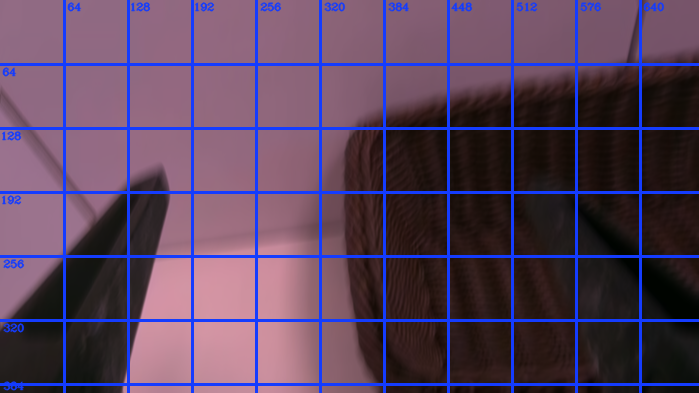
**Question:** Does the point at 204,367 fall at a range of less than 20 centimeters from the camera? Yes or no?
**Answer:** no

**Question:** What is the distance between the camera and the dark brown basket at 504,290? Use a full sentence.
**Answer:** Along the camera's viewing axis, the dark brown basket at 504,290 is 32.5 centimeters out.

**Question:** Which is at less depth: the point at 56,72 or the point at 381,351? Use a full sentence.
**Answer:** Comparing how far the point at 56,72 and the point at 381,351 are from the camera, the nearer is the point at 381,351.

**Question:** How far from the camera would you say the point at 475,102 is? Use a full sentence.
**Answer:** The point at 475,102 is at a depth of 31.5 centimeters.

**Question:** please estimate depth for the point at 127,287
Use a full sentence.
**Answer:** As far as I can tell, the point at 127,287 is 8.8 centimeters from the camera.

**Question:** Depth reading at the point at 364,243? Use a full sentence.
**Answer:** Looking through the camera, the point at 364,243 is about 25.6 centimeters away.

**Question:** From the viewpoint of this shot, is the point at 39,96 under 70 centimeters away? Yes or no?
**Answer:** yes

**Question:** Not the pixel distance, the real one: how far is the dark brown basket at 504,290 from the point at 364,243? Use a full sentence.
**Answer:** The Euclidean distance from the dark brown basket at 504,290 to the point at 364,243 measures 12.1 centimeters.

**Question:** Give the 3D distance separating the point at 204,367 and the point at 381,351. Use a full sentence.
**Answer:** The actual distance between the point at 204,367 and the point at 381,351 is close to 17.8 centimeters.

